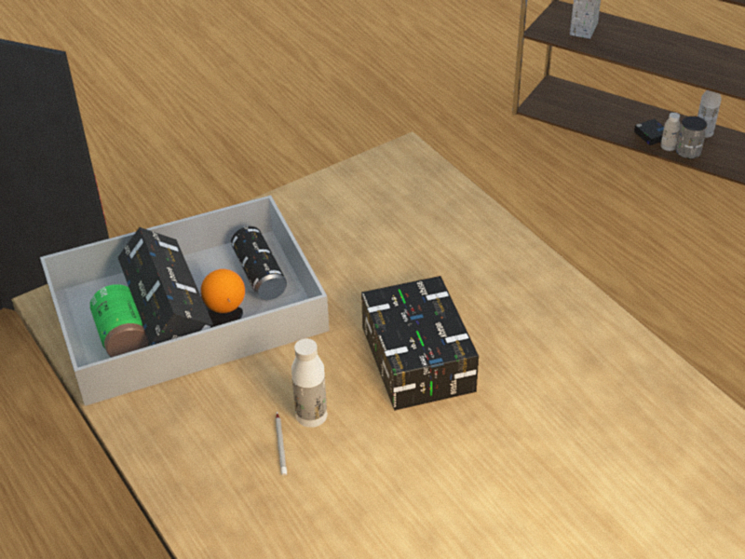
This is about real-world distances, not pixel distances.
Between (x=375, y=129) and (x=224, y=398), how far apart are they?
203.1 cm

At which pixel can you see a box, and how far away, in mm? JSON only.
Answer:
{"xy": [419, 343], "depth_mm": 1627}

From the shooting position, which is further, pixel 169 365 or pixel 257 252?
pixel 257 252

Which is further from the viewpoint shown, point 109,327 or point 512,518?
point 109,327

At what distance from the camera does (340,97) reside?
12.172 feet

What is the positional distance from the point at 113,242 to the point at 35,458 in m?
1.040

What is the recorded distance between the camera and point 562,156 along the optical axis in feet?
11.349

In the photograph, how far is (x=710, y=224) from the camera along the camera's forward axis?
3.219 m

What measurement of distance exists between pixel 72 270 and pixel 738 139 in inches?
92.69

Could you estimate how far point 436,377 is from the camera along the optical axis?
5.298ft

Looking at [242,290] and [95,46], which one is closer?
[242,290]

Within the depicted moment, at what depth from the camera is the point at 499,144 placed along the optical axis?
11.512 ft

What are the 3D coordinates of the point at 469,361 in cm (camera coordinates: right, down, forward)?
(13.7, 11.5, 161.0)

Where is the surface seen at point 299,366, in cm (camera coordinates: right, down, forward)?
(-9.9, 11.8, 154.6)

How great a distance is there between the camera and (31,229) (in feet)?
9.048

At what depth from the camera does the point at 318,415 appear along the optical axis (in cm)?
160.7

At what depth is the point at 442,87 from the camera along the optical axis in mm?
3743

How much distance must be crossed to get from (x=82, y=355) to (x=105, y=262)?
0.582 feet
